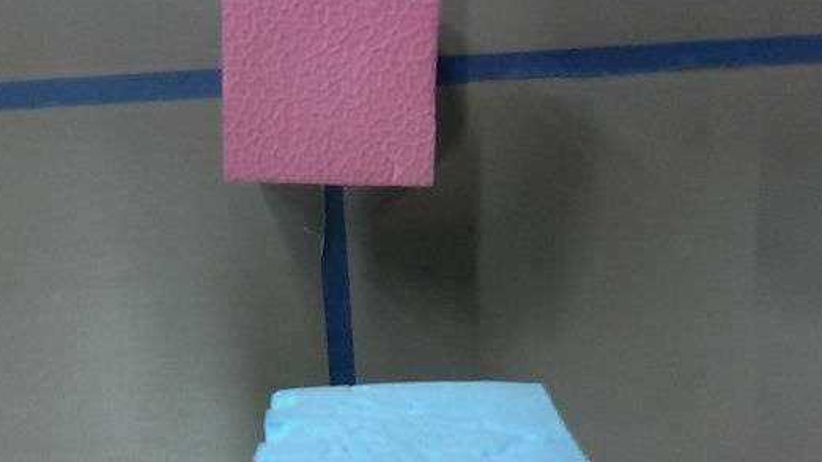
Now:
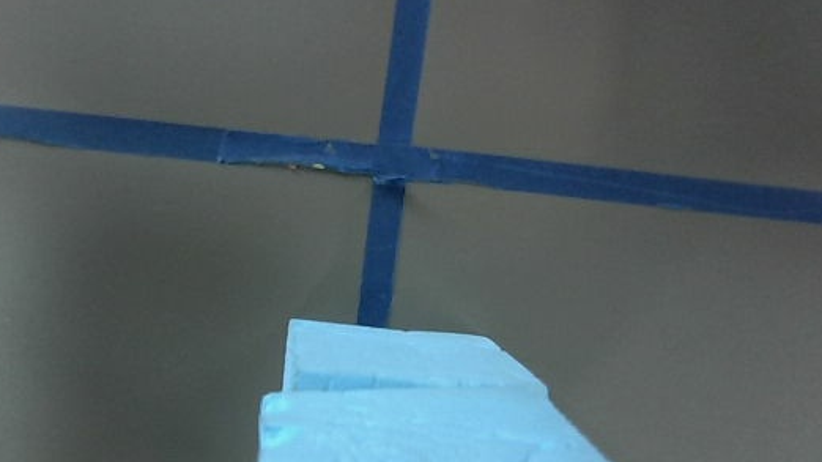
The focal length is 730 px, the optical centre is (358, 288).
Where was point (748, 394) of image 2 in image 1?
out of view
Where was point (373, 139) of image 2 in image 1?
out of view
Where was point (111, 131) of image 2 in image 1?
[779, 49]
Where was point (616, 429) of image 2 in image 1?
out of view
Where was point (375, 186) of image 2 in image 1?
out of view
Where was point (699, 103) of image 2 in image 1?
out of view
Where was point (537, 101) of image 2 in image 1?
out of view
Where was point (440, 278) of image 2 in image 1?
out of view
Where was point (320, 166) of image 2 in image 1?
out of view
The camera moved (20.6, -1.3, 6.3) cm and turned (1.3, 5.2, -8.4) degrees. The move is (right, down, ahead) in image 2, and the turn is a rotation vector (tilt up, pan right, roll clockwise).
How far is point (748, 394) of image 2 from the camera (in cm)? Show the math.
Same point in image 1: out of view, so can't triangulate
Depth: about 23.4 cm
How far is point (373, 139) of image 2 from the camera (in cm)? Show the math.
Same point in image 1: out of view, so can't triangulate
Depth: about 21.4 cm
